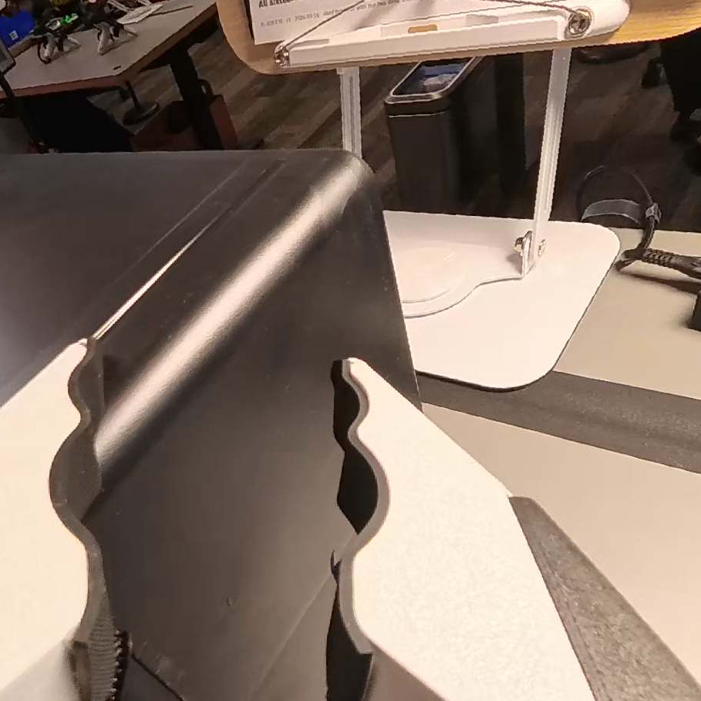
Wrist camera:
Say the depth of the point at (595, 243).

47.9 centimeters

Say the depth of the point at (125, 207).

20.4 centimeters

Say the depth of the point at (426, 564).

8.3 centimeters

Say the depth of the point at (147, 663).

14.5 centimeters

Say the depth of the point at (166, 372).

13.9 centimeters

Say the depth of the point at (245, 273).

16.2 centimeters

